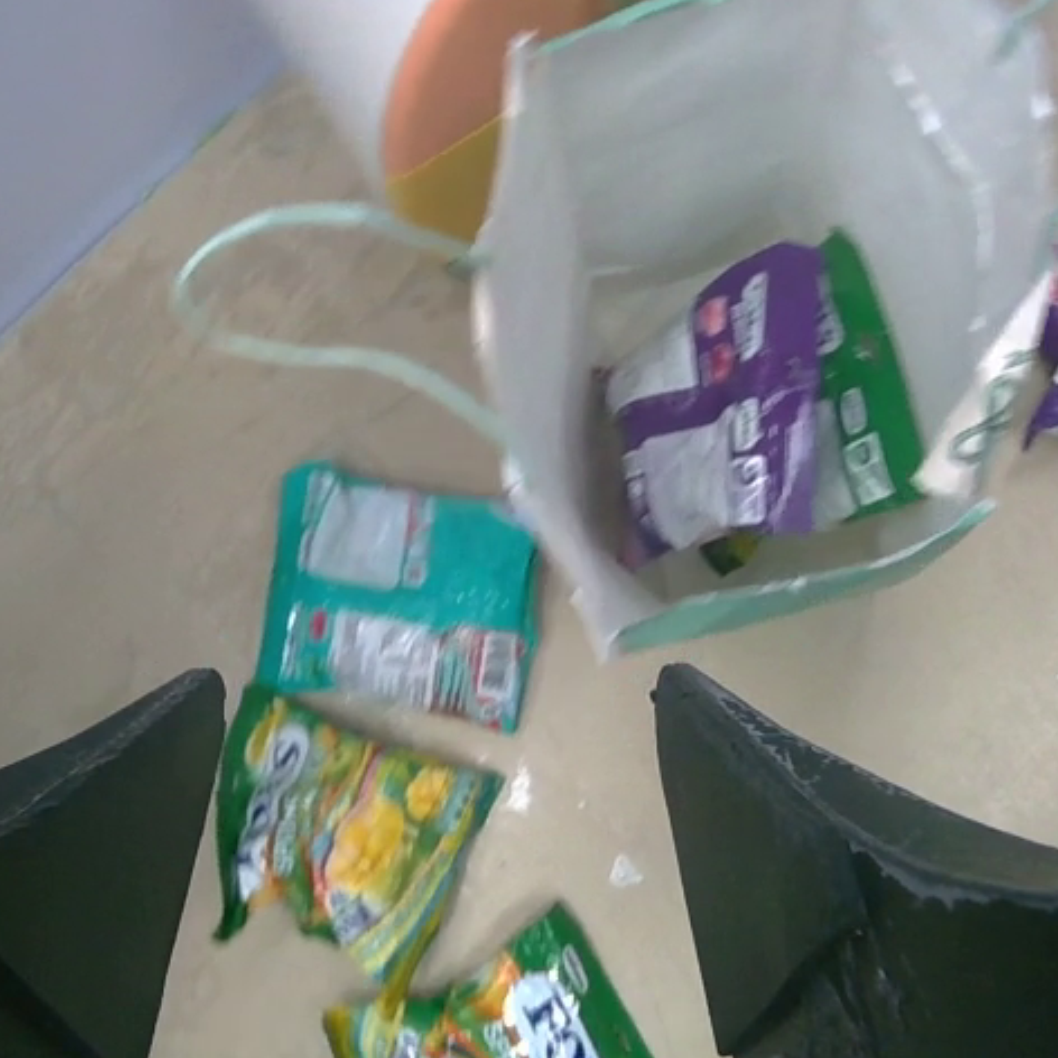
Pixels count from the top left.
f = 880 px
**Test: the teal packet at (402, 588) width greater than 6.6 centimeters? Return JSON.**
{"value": true}

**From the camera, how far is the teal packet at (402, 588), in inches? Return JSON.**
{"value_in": 18.8}

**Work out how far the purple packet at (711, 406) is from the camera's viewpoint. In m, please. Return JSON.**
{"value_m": 0.404}

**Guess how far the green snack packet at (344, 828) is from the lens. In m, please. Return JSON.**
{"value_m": 0.440}

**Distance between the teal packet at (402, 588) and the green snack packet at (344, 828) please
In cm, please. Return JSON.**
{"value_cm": 12.8}

